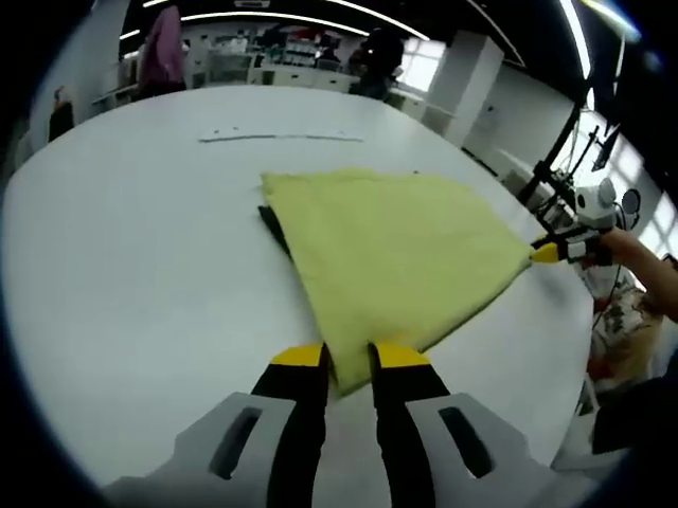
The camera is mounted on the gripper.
[request] Point to the yellow-green garment.
[reply] 392,249
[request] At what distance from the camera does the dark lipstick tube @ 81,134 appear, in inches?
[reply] This photo doesn't show any dark lipstick tube.
[request] What's the camera's distance to the spot at pixel 229,296, in inches?
[reply] 5.3 in
[request] What's the distance from my viewpoint to the spot at pixel 266,153, in inches?
[reply] 10.8 in
